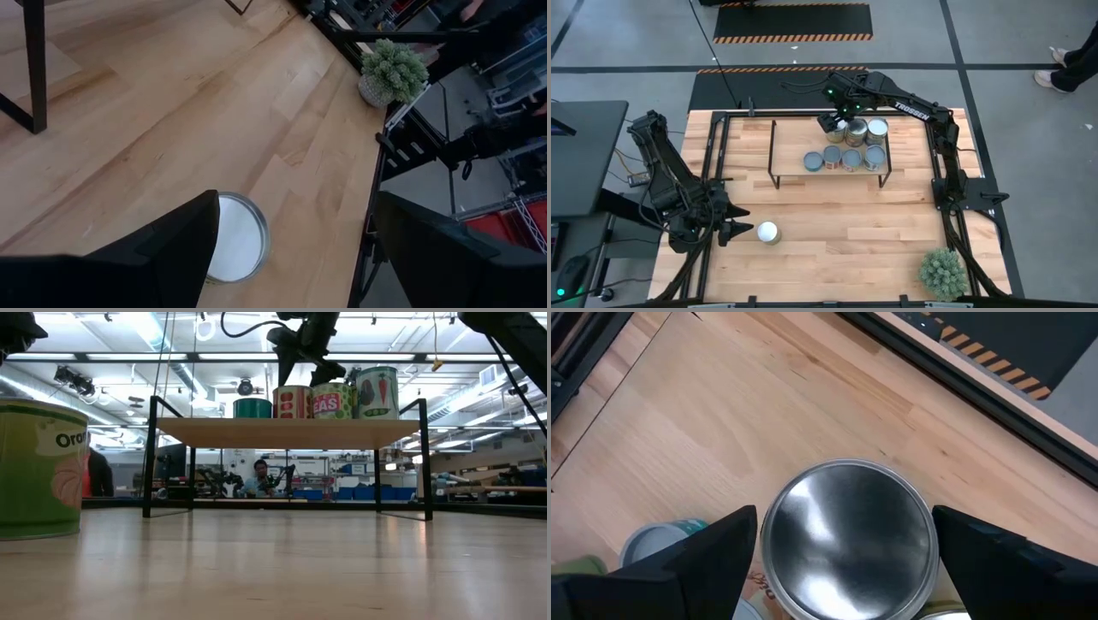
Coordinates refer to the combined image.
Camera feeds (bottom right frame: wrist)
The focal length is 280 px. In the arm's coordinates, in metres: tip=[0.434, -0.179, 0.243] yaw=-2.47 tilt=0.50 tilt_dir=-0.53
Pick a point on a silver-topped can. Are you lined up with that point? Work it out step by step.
Silver-topped can: pixel (846, 539)
Going straight down, the gripper lands at: (849, 515)
Error right in the image ≈ 0.000 m
Error up in the image ≈ -0.009 m
Image right, in the arm's axes = (cos(yaw), sin(yaw)) = (cos(-2.47), sin(-2.47)) = (-0.783, -0.622)
Image up, in the arm's axes = (-sin(yaw), cos(yaw)) = (0.622, -0.783)
Move = error right × image right + error up × image up = 0.000 × (-0.783, -0.622) + (-0.009) × (0.622, -0.783) = (-0.006, 0.007) m
New position = tip + move = (0.434, -0.179) + (-0.006, 0.007) = (0.428, -0.172) m
Length of the move = √((-0.006)² + 0.007²) = 0.009 m
Lined up (within 0.02 m)? 0.009 < 0.02, so yes
